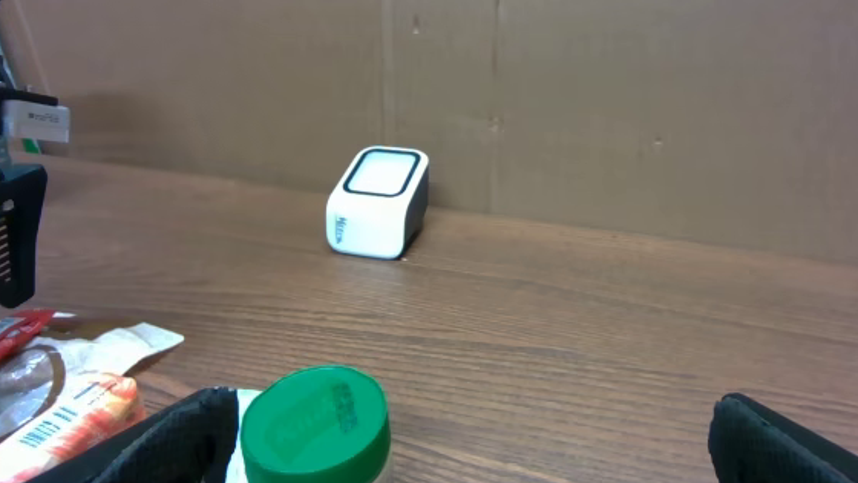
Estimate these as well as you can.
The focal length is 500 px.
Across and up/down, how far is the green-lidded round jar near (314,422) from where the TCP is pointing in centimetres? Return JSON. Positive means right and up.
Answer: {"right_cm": -7.3, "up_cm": -9.9}
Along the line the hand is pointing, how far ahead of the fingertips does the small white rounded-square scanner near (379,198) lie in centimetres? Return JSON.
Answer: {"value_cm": 42.1}
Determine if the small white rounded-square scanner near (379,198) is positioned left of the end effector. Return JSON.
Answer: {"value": true}
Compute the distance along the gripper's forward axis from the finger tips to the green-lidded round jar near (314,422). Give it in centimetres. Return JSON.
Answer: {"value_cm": 9.6}
